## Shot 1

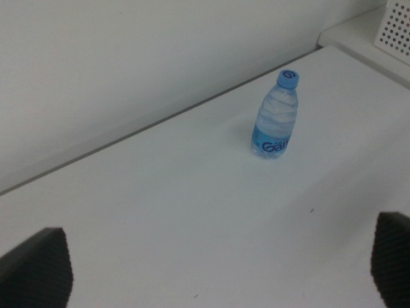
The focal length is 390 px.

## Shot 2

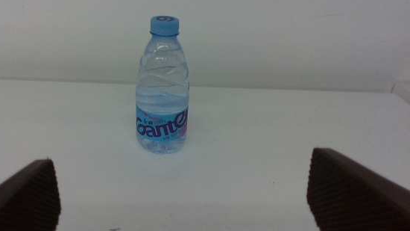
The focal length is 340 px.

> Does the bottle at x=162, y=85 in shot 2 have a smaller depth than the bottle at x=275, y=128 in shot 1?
yes
